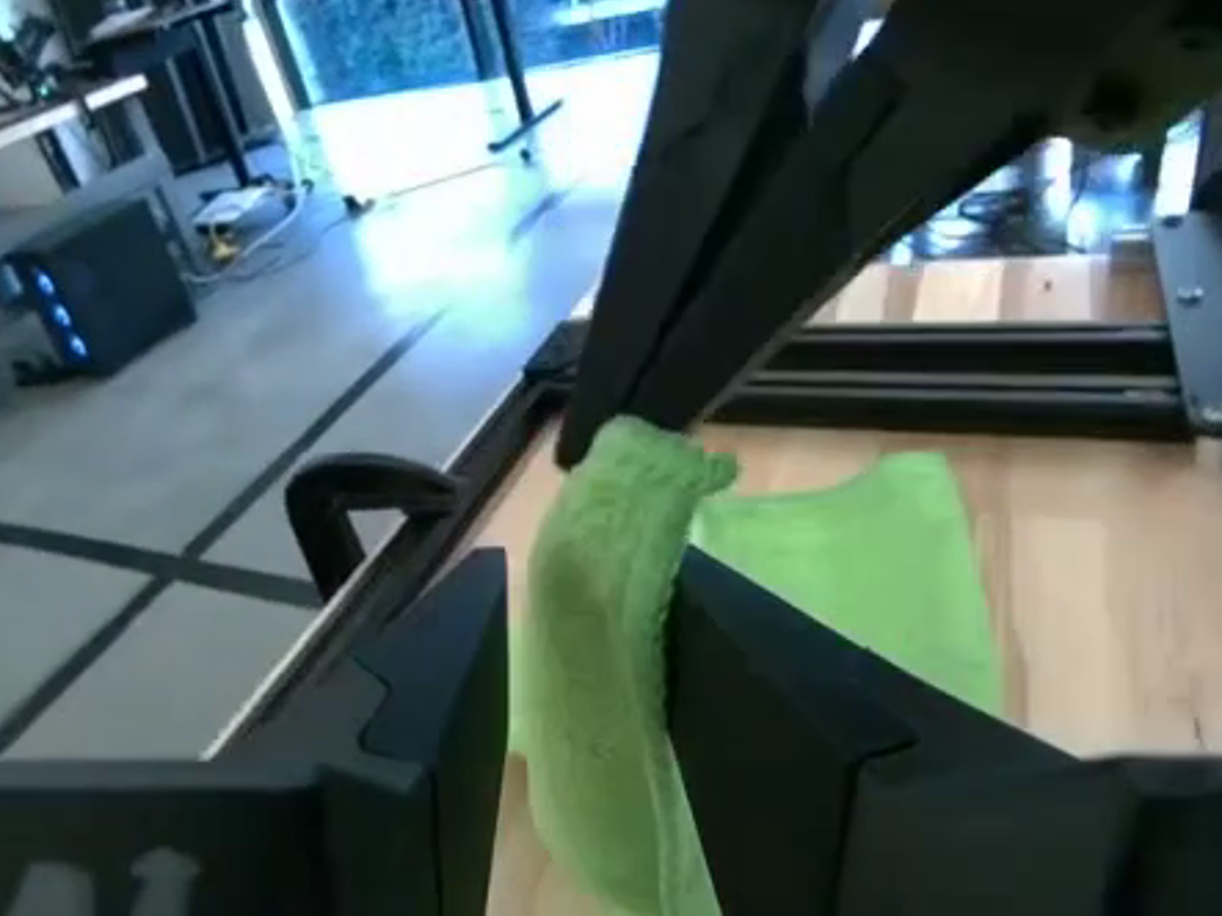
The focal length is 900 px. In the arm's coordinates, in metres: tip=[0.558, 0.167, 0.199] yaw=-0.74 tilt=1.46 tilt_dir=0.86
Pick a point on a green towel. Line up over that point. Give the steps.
Green towel: pixel (853, 547)
Where the gripper would land: (573, 584)
Gap right in the image ≈ 0.099 m
Gap up in the image ≈ 0.211 m
Image right, in the arm's axes = (cos(yaw), sin(yaw)) = (cos(-0.74), sin(-0.74)) = (0.738, -0.674)
Image up, in the arm's axes = (-sin(yaw), cos(yaw)) = (0.674, 0.738)
Move = gap right × image right + gap up × image up = 0.099 × (0.738, -0.674) + 0.211 × (0.674, 0.738) = (0.215, 0.089) m
Goal = tip + move = (0.558, 0.167) + (0.215, 0.089) = (0.773, 0.256) m
Length of the move = √(0.215² + 0.089²) = 0.233 m
Lined up before moving (within 0.02 m)? 0.233 ≥ 0.02, so no
